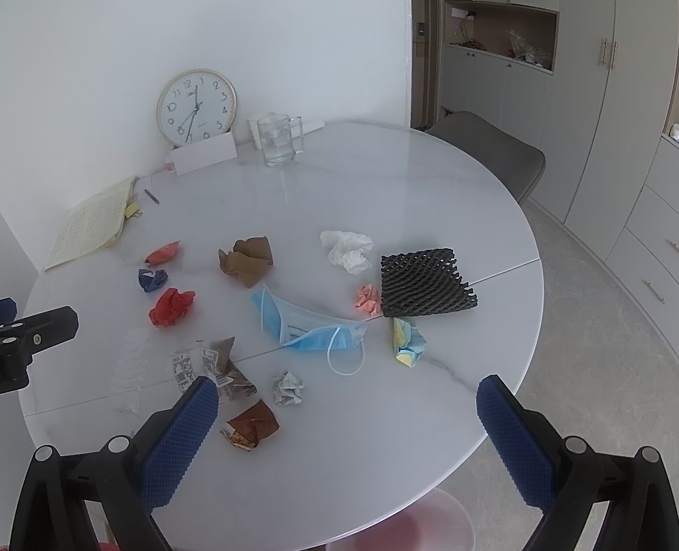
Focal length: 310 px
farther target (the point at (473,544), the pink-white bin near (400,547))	pink-white bin near (400,547)
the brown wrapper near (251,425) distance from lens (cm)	30.5
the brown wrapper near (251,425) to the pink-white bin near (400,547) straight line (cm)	51.0
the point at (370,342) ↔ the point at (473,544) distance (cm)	40.7
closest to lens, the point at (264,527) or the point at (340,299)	point at (264,527)
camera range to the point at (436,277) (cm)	42.6
